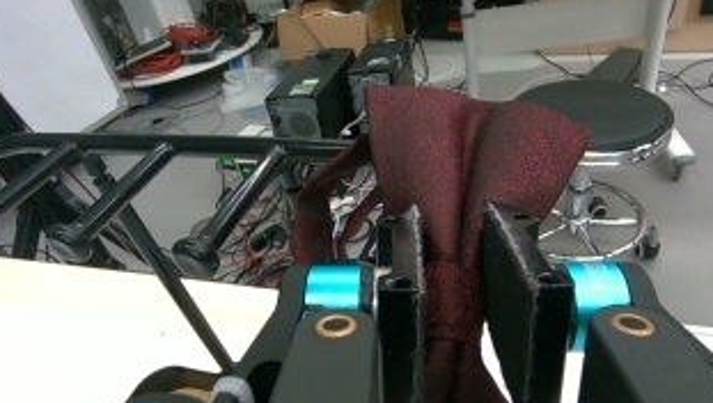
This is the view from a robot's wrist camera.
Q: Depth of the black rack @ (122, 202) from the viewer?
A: around 16 centimeters
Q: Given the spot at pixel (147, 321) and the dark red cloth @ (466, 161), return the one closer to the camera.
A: the dark red cloth @ (466, 161)
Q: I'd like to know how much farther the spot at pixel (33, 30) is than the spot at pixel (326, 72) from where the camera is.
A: around 41 centimeters
